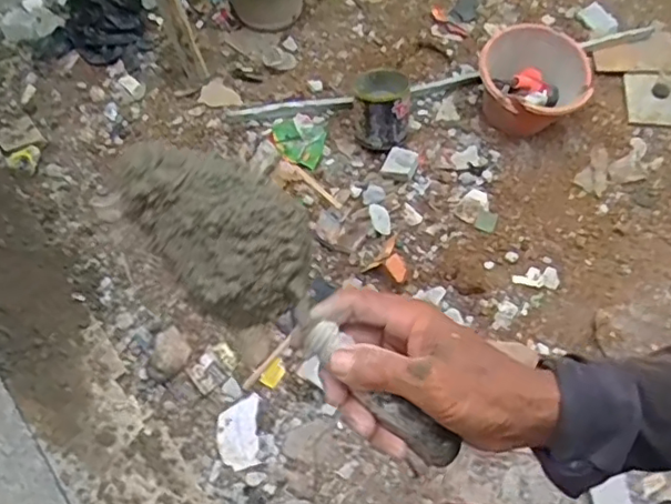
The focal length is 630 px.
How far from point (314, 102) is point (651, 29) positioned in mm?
1168

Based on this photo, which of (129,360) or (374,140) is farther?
(374,140)

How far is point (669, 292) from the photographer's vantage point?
1590 mm

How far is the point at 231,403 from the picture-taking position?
1.479 metres

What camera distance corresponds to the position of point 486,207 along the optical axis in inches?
67.15

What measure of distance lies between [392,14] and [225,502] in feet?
4.959

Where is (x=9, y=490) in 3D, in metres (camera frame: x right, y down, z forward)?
(-0.582, 0.424, 1.131)

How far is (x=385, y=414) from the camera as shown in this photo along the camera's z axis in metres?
0.409

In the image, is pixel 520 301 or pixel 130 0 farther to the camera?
pixel 130 0

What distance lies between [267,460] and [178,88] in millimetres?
1105

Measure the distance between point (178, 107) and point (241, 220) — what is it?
1.562 m

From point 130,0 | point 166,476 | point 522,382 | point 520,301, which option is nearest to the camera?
point 522,382

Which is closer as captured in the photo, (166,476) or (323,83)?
(166,476)

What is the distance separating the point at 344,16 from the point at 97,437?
1.438 meters

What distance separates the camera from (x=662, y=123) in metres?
1.853

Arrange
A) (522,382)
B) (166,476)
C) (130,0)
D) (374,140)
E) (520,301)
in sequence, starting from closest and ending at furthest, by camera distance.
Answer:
1. (522,382)
2. (166,476)
3. (520,301)
4. (374,140)
5. (130,0)

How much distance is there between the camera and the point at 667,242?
1.666 metres

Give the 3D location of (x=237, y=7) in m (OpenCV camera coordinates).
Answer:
(-0.310, -0.776, 2.012)

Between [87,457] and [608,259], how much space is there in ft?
4.396

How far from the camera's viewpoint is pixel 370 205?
1.640m

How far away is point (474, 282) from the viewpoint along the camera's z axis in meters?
1.554

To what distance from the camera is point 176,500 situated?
4.534 feet

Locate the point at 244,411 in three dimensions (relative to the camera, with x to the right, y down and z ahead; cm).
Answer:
(-21.1, 36.9, 147.1)
